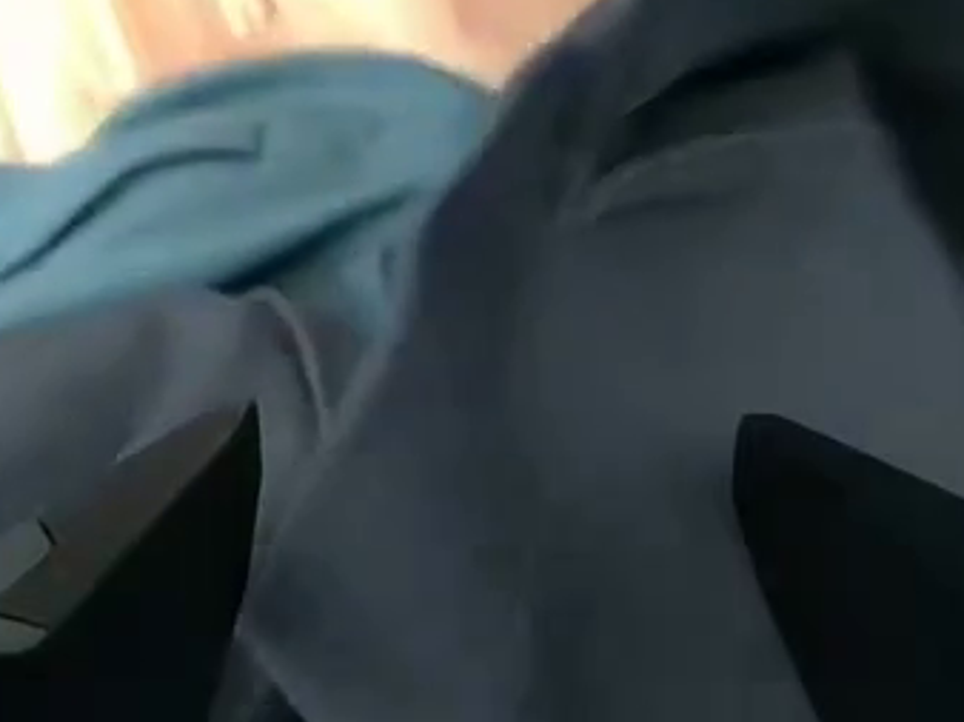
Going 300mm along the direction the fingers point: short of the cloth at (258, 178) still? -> Nope
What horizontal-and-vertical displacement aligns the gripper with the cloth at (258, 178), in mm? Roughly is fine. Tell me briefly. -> 47mm left and 4mm up in the tool frame.
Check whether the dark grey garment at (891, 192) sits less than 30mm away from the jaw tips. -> Nope
